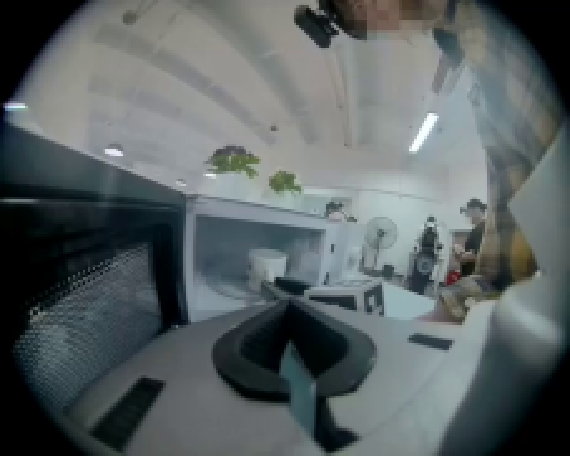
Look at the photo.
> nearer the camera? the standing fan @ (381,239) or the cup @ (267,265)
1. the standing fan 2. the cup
2.
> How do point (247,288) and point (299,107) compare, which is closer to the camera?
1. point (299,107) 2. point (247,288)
2.
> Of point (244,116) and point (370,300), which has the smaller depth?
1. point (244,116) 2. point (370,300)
2.
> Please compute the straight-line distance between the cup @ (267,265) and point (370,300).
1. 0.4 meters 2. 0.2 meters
2.
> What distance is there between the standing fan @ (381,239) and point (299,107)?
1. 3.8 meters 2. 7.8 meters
1.
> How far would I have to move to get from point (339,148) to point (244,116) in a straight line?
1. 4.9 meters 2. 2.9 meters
2.
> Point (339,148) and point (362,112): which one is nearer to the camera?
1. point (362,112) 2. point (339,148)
1.
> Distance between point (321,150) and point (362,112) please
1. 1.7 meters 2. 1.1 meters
1.
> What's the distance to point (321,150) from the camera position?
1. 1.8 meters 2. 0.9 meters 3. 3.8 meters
3.
